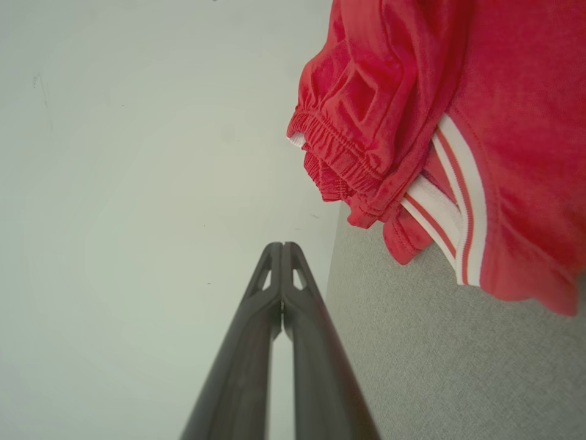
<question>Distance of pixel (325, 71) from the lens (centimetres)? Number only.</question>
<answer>20.1</answer>
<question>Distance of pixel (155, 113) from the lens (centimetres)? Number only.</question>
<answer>53.8</answer>
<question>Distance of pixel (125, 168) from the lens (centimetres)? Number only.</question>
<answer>57.8</answer>
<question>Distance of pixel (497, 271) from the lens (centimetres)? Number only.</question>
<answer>12.4</answer>
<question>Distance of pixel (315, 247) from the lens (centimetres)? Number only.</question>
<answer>68.8</answer>
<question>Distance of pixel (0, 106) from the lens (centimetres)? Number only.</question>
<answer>50.7</answer>
